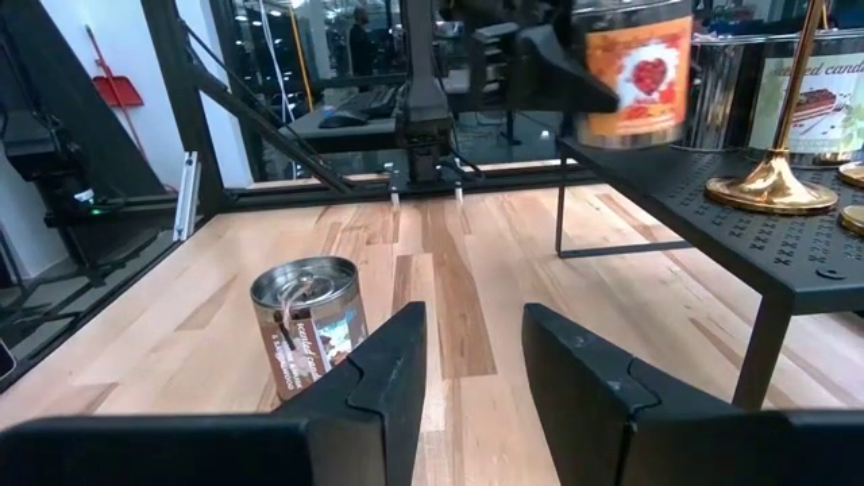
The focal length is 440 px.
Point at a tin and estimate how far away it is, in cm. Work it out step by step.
Location: (307, 303)
Edge pixels: (262, 338), (363, 310)
Apparent size = √((363 - 262)² + (338 - 310)²) = 105 px
Real size ≈ 7.1 cm
Depth = focal length · real size / apparent size = 440 · 7.1 / 105 = 29.8 cm
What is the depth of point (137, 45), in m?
3.316
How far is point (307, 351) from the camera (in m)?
0.291
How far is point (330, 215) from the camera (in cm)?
74.2
